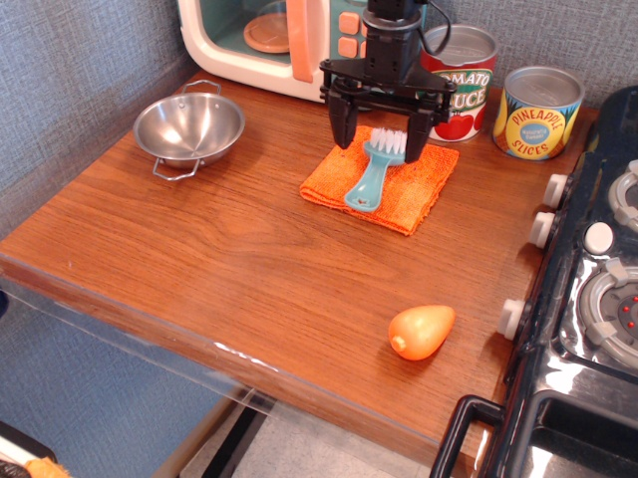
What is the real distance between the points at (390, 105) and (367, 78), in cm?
2.8
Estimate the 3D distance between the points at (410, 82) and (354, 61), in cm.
5.0
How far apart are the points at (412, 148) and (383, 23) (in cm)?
9.9
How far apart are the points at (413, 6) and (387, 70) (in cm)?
4.6
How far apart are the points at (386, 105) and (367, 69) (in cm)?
3.3
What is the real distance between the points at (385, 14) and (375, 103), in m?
0.071
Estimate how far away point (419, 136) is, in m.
0.448
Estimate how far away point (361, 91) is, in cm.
46.0
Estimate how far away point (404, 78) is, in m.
0.432
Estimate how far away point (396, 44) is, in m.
0.411
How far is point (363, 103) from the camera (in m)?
0.459
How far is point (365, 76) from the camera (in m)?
0.437
